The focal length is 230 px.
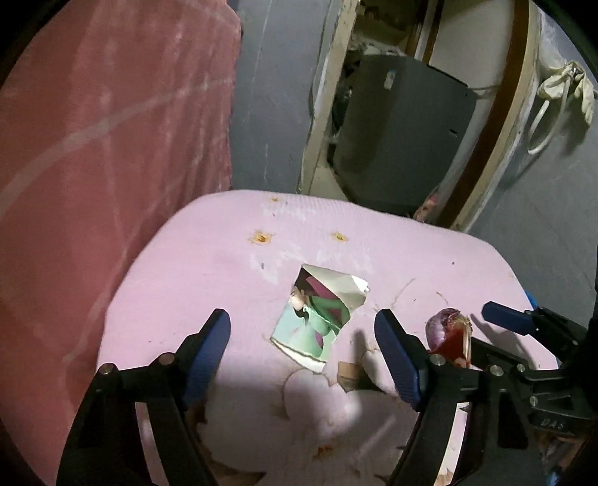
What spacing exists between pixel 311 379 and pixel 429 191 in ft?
4.23

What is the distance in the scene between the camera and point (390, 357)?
8.5 cm

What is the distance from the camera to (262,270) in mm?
149

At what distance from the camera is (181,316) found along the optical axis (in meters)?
0.11

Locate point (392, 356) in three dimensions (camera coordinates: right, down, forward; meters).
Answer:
(0.038, 0.043, 0.083)

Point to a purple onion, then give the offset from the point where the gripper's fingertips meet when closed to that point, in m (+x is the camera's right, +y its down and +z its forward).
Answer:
[445,329], offset (0.106, 0.022, 0.005)

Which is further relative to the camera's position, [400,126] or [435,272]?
[400,126]

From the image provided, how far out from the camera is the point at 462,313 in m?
0.17

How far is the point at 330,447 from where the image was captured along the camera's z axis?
3.11 inches

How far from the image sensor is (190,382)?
60mm

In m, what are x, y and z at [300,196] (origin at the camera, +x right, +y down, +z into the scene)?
(0.000, -0.057, 0.232)

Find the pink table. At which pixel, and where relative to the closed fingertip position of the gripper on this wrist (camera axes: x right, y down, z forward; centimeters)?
(224, 269), offset (-4.9, -2.3, 1.4)

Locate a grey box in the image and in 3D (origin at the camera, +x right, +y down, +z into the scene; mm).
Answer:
(404, 131), at (467, -541, 850)

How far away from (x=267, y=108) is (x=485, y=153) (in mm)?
836

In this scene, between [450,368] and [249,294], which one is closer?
[450,368]

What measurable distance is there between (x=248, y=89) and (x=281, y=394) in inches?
22.45

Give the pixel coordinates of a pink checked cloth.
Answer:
[112, 150]

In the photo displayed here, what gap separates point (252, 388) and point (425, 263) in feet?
0.63

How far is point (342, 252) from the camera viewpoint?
7.12 inches

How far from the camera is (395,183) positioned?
106.4cm

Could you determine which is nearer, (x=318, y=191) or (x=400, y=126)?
(x=400, y=126)
